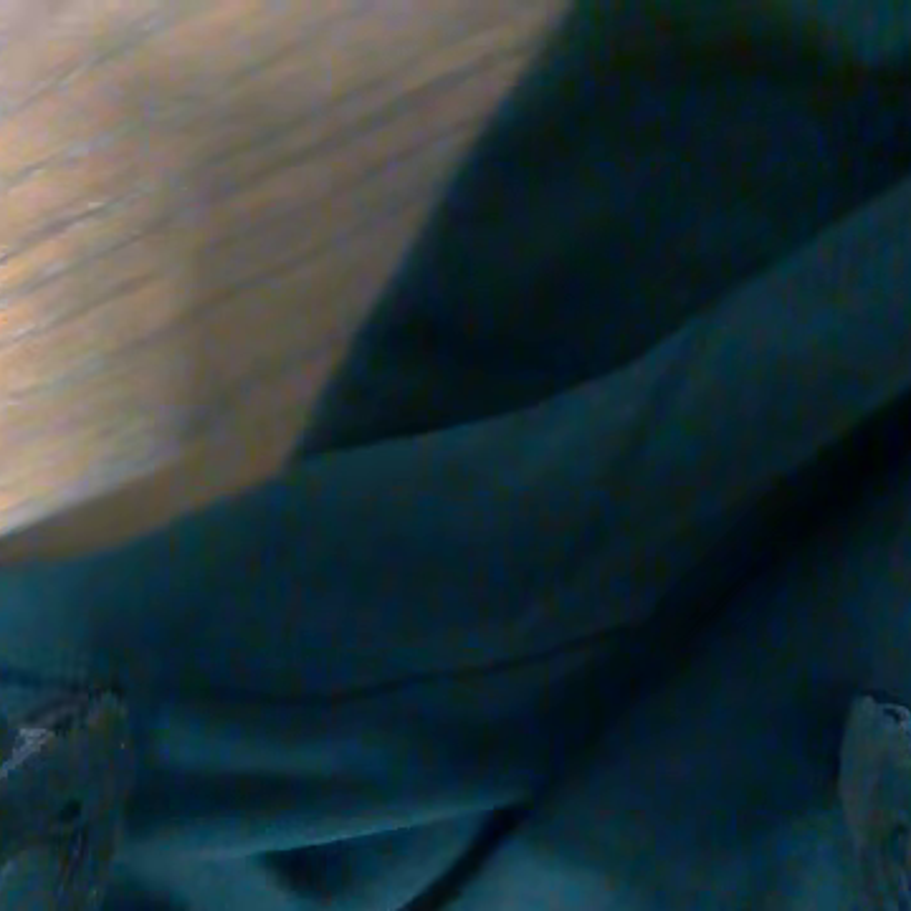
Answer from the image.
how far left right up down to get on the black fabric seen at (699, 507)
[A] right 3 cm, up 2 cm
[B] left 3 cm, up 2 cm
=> [A] right 3 cm, up 2 cm
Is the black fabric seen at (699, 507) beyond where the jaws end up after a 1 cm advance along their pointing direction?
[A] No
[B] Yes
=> [B] Yes
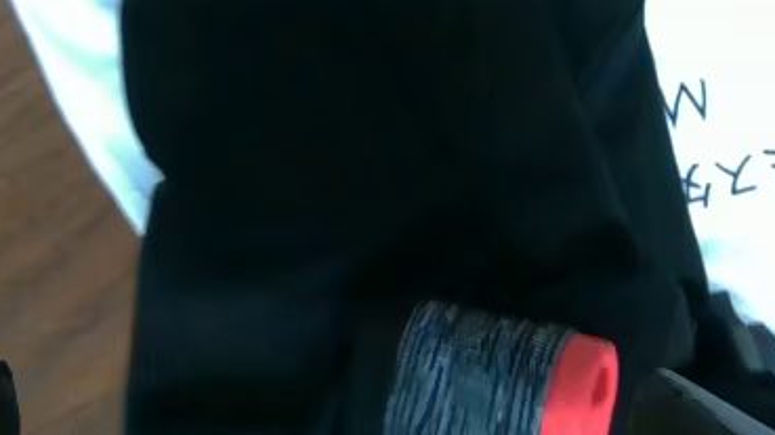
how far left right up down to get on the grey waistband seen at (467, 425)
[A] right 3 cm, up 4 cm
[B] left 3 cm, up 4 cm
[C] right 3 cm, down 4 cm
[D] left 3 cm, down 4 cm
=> [C] right 3 cm, down 4 cm
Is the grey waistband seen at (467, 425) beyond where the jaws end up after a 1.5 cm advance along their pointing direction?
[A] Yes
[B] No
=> [A] Yes
